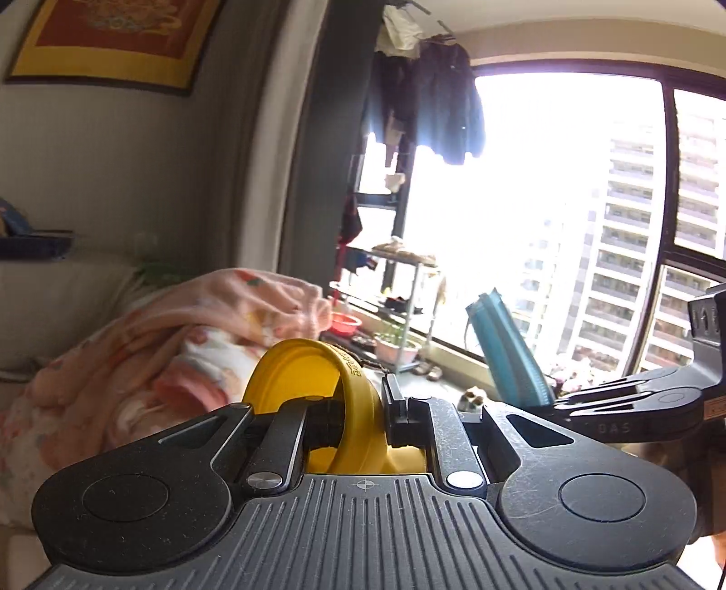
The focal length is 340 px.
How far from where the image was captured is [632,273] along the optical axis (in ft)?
5.215

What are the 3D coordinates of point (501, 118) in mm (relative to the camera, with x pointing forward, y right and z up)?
(2016, 967, 1280)

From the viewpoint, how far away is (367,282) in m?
2.949

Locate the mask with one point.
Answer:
(502, 348)

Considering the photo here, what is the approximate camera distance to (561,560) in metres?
0.034

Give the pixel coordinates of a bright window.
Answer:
(568,204)

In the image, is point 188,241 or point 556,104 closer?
point 188,241

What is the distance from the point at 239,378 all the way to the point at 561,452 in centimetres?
31.3

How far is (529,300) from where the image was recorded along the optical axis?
6.862 feet

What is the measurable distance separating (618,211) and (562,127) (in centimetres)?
65.0

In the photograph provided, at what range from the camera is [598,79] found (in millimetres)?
1429

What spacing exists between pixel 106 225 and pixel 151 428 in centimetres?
85.9

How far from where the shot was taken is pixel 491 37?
1.784 m

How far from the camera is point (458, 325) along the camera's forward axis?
2.420m

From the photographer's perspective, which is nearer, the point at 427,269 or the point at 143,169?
the point at 143,169

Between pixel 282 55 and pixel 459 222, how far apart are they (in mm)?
2015

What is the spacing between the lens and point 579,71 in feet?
4.817

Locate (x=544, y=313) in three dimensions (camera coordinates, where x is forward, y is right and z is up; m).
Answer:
(2.025, 1.189, -0.089)

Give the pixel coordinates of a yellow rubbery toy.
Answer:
[313,390]

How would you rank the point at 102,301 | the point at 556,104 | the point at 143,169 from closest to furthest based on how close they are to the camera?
the point at 102,301 → the point at 143,169 → the point at 556,104
